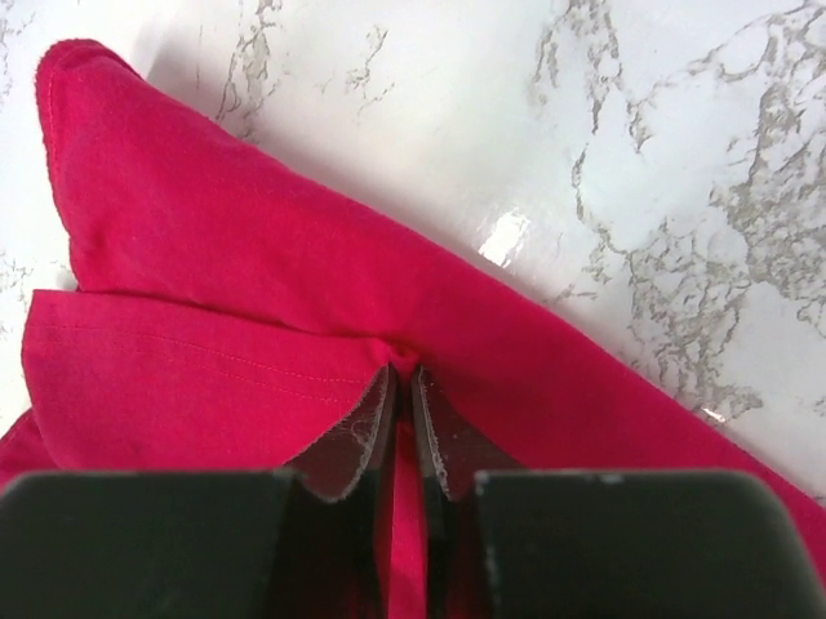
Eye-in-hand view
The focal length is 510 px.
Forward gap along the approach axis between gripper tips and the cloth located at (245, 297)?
2.8 centimetres
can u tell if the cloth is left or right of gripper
left
